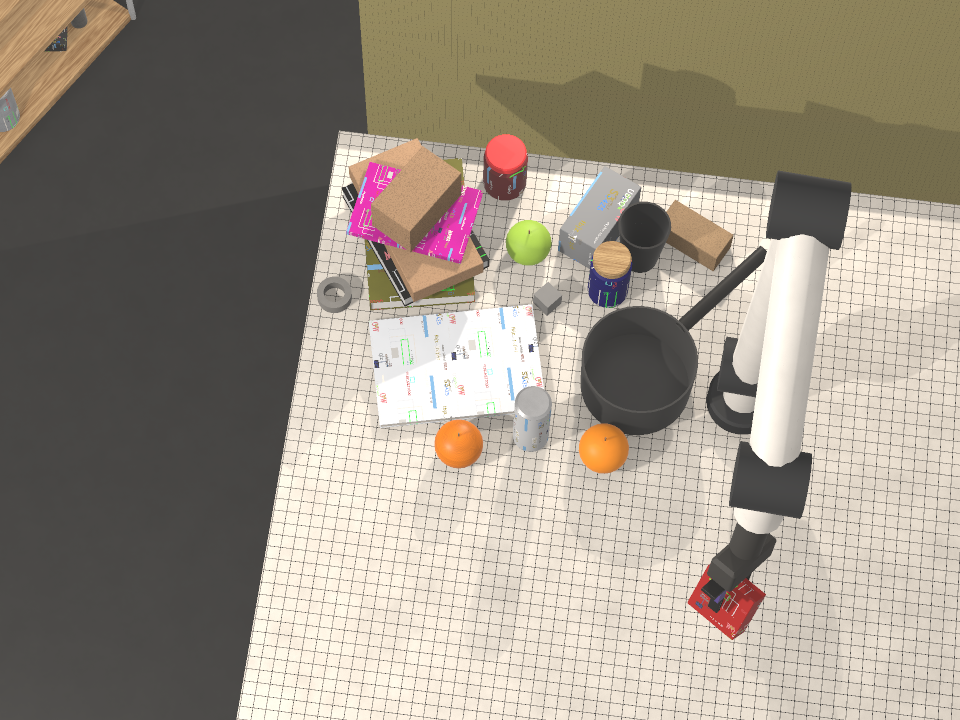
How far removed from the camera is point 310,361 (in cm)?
353.7

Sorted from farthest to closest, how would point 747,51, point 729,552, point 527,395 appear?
1. point 747,51
2. point 527,395
3. point 729,552

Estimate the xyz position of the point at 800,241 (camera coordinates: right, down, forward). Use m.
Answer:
(0.369, -0.136, 2.717)

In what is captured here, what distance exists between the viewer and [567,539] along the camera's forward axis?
3431 mm

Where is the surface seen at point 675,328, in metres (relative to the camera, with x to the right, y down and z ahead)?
(0.288, -0.046, 3.485)

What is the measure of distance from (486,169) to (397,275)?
0.215 meters

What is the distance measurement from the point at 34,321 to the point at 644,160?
114.9 centimetres

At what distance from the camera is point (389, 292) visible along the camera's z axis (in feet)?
11.654

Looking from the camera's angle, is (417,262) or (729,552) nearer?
(729,552)

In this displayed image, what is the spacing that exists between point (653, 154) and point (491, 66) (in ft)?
1.241

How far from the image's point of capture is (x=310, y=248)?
4.380 m

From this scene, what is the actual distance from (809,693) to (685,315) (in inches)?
22.67

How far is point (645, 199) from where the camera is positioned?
3649mm

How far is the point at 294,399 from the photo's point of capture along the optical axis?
138.28 inches

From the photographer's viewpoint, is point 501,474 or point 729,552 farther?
point 501,474

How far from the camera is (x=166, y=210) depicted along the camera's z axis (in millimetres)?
4407

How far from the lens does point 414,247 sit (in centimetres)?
350.2

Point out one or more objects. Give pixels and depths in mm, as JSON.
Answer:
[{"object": "cup", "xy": [644, 233], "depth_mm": 3596}, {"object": "cube", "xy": [547, 298], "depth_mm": 3548}]
